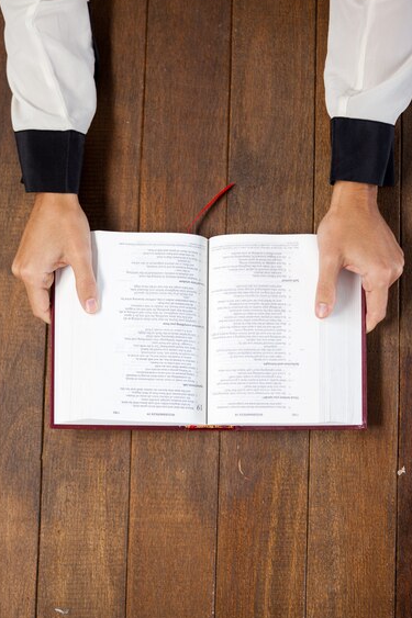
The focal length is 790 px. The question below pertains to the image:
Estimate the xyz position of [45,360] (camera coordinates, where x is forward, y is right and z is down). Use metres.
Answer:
(1.10, -0.22, 0.07)

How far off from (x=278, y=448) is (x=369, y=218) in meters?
0.34

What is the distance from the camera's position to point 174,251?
1.05 metres

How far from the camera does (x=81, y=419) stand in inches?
40.3

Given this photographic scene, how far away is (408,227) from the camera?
1127mm

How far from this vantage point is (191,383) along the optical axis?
103 cm

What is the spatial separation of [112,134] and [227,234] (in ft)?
0.73

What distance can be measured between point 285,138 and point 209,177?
0.12 meters

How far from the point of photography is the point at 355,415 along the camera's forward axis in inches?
40.4

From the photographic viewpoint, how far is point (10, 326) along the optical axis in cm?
110

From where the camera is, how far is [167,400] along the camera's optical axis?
1019mm

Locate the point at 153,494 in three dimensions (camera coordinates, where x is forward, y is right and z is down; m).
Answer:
(1.09, -0.07, 0.26)

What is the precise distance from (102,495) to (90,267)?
1.04 feet

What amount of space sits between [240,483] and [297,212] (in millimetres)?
389

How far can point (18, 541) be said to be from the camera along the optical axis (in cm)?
108

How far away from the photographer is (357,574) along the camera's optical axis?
1083 millimetres

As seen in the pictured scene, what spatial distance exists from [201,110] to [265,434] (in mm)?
471

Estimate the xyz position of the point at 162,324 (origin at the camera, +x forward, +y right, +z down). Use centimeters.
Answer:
(104, -6, 2)
